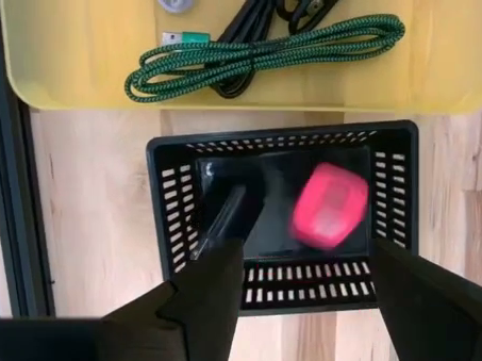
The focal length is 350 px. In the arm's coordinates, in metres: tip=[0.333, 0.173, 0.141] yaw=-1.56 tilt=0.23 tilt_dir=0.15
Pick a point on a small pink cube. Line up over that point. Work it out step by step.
Small pink cube: at (329, 214)
Spot straight below the gripper: (300, 201)
Offset right in the picture ≈ 0.019 m
Offset up in the picture ≈ -0.008 m
Picture right, in the arm's axes = (cos(yaw), sin(yaw)) = (cos(-1.56), sin(-1.56)) = (0.011, -1.000)
Picture up, in the arm's axes = (-sin(yaw), cos(yaw)) = (1.000, 0.011)
Move = offset right × picture right + offset up × picture up = 0.019 × (0.011, -1.000) + (-0.008) × (1.000, 0.011) = (-0.008, -0.019) m
Target = tip + move = (0.333, 0.173) + (-0.008, -0.019) = (0.325, 0.154) m
Length of the move = √((-0.008)² + (-0.019)²) = 0.021 m
Lined up before moving (within 0.02 m)? 0.021 ≥ 0.02, so no
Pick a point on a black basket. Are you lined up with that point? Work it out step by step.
Black basket: at (302, 280)
Spot straight below the gripper: (300, 201)
Offset right in the picture ≈ 0.001 m
Offset up in the picture ≈ -0.055 m
Picture right, in the arm's axes = (cos(yaw), sin(yaw)) = (cos(-1.56), sin(-1.56)) = (0.011, -1.000)
Picture up, in the arm's axes = (-sin(yaw), cos(yaw)) = (1.000, 0.011)
Move = offset right × picture right + offset up × picture up = 0.001 × (0.011, -1.000) + (-0.055) × (1.000, 0.011) = (-0.055, -0.002) m
Target = tip + move = (0.333, 0.173) + (-0.055, -0.002) = (0.278, 0.171) m
Length of the move = √((-0.055)² + (-0.002)²) = 0.055 m
Lined up (within 0.02 m)? 0.055 ≥ 0.02, so no
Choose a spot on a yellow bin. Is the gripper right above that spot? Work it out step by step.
Yellow bin: at (78, 40)
Spot straight below the gripper: (300, 201)
Offset right in the picture ≈ -0.146 m
Offset up in the picture ≈ 0.107 m
Picture right, in the arm's axes = (cos(yaw), sin(yaw)) = (cos(-1.56), sin(-1.56)) = (0.011, -1.000)
Picture up, in the arm's axes = (-sin(yaw), cos(yaw)) = (1.000, 0.011)
Move = offset right × picture right + offset up × picture up = -0.146 × (0.011, -1.000) + 0.107 × (1.000, 0.011) = (0.105, 0.147) m
Target = tip + move = (0.333, 0.173) + (0.105, 0.147) = (0.438, 0.320) m
Length of the move = √(0.105² + 0.147²) = 0.181 m
Lined up (within 0.02 m)? 0.181 ≥ 0.02, so no
